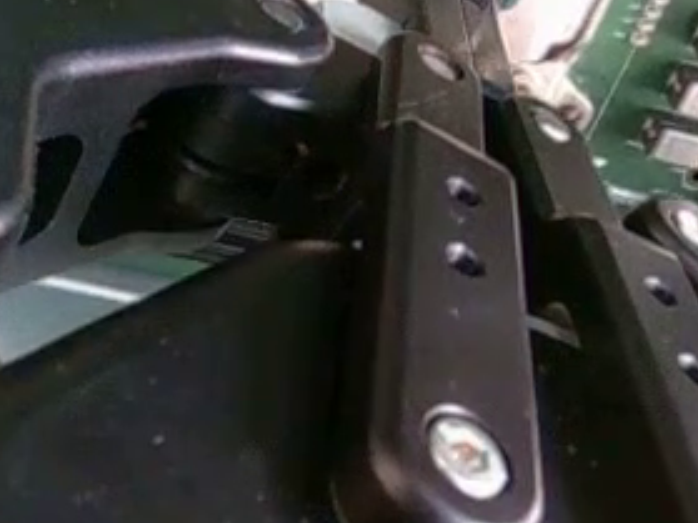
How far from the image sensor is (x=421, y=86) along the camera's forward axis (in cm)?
10.6

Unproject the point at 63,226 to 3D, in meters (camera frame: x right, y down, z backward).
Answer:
(-0.028, -0.003, -0.096)

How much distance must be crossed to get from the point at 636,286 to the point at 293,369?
36 millimetres

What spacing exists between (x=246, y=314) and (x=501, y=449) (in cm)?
2.1

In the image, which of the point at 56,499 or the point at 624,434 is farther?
the point at 624,434

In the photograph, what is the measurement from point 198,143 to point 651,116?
0.391ft

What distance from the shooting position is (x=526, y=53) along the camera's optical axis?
17.5 centimetres

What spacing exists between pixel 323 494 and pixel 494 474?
0.42 inches

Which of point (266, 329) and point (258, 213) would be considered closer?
point (266, 329)

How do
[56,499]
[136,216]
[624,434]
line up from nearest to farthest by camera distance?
[56,499] < [624,434] < [136,216]

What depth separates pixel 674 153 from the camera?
0.637 ft

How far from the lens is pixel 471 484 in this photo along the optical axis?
0.06 m

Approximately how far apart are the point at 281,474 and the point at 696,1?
0.15 meters

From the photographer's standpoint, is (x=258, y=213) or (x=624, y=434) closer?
(x=624, y=434)

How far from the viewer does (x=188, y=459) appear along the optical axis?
0.196 feet

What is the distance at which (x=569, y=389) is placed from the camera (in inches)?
3.28

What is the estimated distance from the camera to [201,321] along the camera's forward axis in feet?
0.23

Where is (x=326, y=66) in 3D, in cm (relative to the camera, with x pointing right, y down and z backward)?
(-0.3, -2.1, -11.1)

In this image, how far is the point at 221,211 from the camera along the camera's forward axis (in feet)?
0.35

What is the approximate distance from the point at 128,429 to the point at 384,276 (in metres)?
0.02

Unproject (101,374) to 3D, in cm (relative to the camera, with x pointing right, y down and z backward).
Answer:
(-1.6, 0.7, -6.2)

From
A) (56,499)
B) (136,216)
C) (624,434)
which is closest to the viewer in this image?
(56,499)

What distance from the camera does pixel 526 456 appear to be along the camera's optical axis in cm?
6.5
